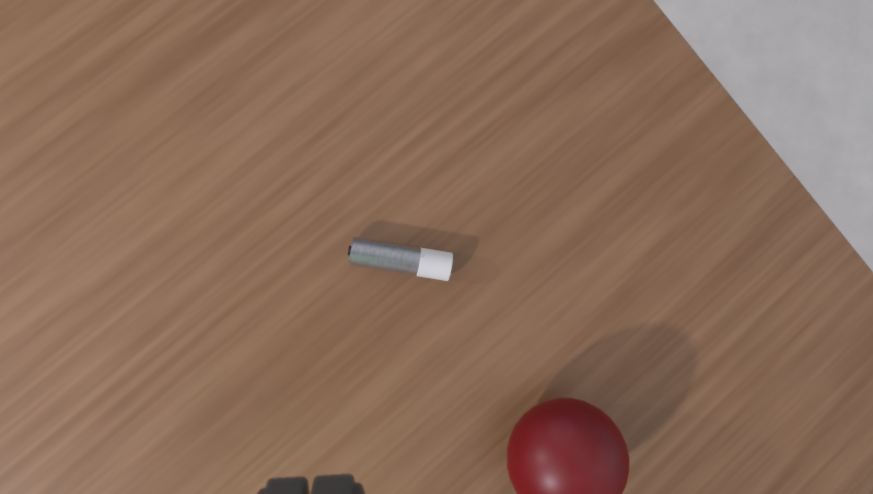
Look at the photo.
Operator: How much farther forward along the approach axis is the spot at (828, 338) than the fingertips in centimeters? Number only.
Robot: 22.1
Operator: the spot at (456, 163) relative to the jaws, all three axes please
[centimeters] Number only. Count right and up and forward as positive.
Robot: (4.0, 0.2, 24.2)
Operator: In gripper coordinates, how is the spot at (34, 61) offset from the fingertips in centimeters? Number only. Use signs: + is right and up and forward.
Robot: (-16.4, 5.3, 24.4)
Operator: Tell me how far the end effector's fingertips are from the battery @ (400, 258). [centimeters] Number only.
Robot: 21.1
